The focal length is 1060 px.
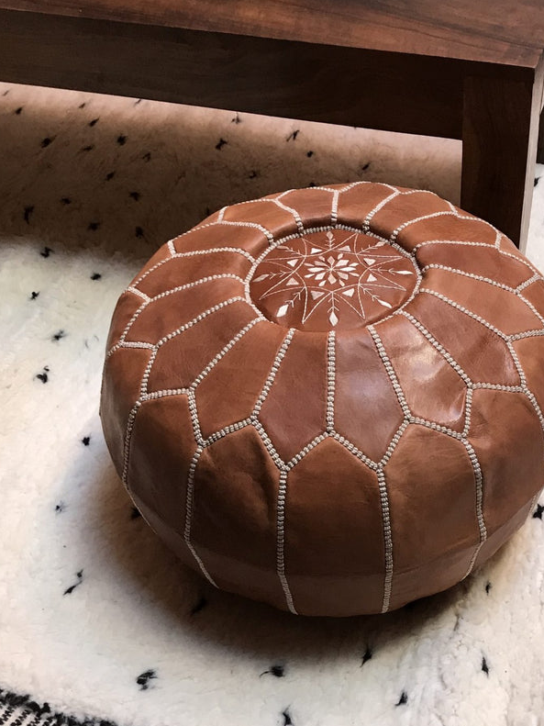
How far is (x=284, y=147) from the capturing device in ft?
7.67

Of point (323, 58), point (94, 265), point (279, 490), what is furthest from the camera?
point (94, 265)

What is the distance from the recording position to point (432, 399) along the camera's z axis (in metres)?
1.23

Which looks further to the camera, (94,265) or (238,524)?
(94,265)

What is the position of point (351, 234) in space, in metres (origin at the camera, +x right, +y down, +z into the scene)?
(0.11, -0.17, 1.42)

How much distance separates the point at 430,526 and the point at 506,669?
27 cm

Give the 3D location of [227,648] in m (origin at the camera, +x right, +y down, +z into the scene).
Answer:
(-0.06, 0.38, 1.42)

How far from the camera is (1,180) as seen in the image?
233cm

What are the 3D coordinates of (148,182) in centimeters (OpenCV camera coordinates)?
(-26, -38, 228)

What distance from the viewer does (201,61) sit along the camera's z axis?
68.8 inches

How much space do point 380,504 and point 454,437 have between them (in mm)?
119

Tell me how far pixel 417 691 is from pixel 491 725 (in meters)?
0.10

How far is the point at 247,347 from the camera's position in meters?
1.28

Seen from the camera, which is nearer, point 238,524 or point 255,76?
point 238,524

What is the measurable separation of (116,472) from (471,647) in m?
0.61

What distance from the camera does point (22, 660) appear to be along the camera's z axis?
4.74 feet

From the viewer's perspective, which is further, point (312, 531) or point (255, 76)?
point (255, 76)

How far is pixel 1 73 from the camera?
1918 mm

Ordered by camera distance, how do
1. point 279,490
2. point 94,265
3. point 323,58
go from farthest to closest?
point 94,265 > point 323,58 > point 279,490

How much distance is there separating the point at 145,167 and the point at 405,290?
3.73ft

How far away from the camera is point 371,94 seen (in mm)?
1675

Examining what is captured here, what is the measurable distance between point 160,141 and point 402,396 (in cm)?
134

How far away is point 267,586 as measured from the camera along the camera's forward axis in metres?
1.29
